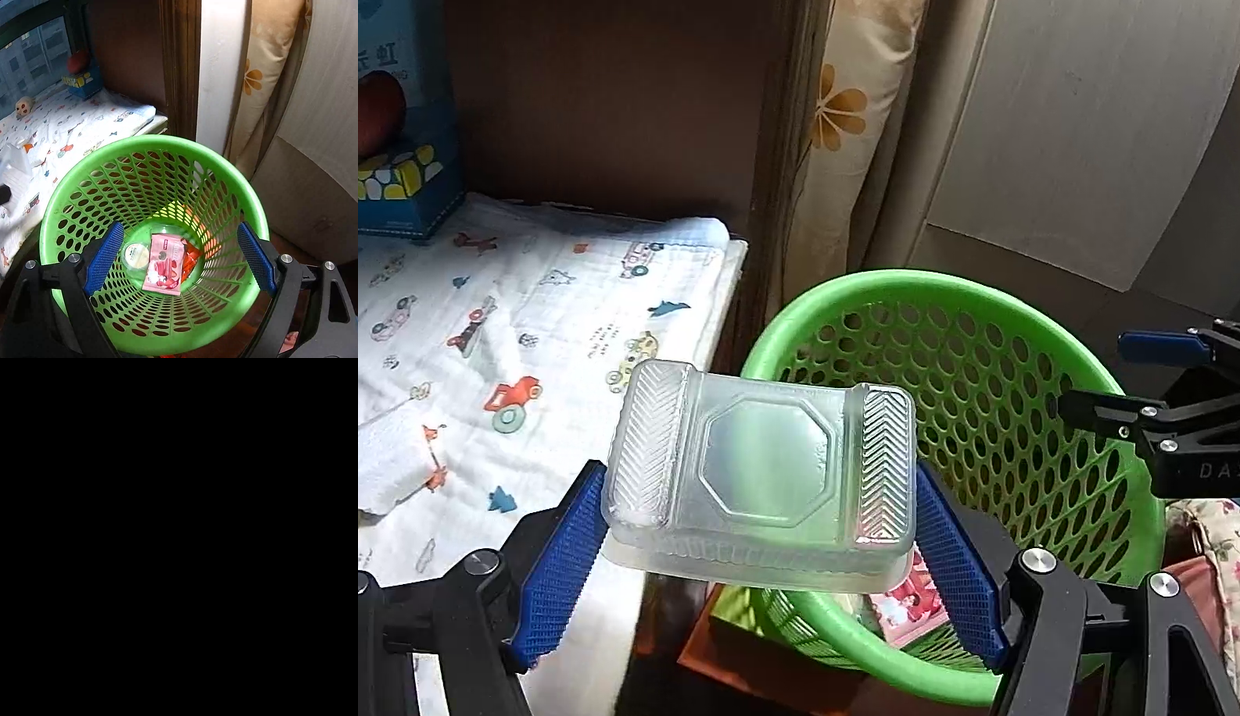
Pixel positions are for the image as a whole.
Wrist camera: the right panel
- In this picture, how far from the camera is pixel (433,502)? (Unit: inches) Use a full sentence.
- Pixel (433,502) is at a depth of 8.1in.
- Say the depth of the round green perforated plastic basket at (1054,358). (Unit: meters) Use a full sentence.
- The distance between the lens and the round green perforated plastic basket at (1054,358) is 0.316m.
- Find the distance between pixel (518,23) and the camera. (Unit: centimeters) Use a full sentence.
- Along the camera's viewing axis, pixel (518,23) is 26.6cm out.
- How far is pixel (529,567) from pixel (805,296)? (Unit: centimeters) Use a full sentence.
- The distance separating pixel (529,567) and pixel (805,296) is roughly 22.7cm.
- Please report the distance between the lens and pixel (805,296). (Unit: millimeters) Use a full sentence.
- The camera is separated from pixel (805,296) by 278mm.
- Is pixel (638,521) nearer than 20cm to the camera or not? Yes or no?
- Yes.
